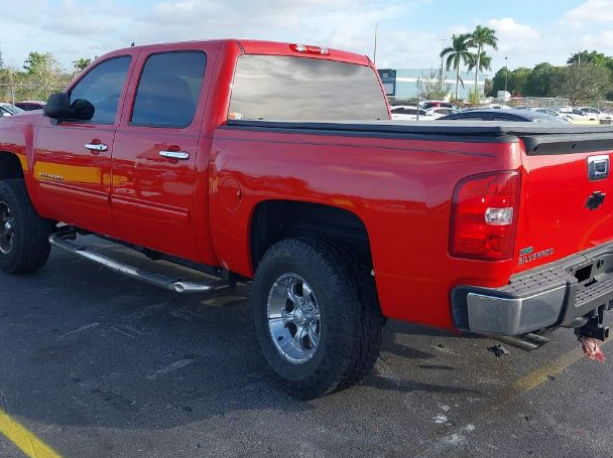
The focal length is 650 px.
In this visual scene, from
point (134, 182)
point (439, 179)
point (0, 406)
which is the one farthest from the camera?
point (134, 182)

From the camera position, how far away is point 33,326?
15.9ft

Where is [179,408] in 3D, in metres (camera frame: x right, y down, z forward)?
(-0.68, 0.97, 3.60)

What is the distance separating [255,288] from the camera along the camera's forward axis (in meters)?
3.82

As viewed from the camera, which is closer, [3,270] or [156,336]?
[156,336]

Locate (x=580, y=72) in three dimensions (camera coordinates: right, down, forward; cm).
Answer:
(2993, -1708, 6983)

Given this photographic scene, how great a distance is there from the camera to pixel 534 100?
153ft

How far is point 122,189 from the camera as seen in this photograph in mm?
4705

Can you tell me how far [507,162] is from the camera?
280 centimetres

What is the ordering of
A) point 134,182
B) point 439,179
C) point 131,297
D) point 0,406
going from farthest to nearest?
point 131,297 > point 134,182 > point 0,406 > point 439,179

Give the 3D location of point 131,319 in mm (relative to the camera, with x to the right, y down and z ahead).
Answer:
(-1326, 686, 5016)

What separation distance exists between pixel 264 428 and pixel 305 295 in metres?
0.75

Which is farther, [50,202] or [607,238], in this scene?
[50,202]

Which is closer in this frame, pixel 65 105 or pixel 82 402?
pixel 82 402

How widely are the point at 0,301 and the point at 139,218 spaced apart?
170 cm

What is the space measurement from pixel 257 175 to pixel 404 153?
39.9 inches

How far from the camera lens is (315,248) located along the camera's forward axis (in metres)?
3.53

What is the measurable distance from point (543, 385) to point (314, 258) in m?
1.65

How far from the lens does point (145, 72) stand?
4735 millimetres

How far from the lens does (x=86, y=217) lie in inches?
207

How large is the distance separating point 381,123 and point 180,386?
1.92 metres

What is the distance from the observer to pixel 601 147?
3.54m

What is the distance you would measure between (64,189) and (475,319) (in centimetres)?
374
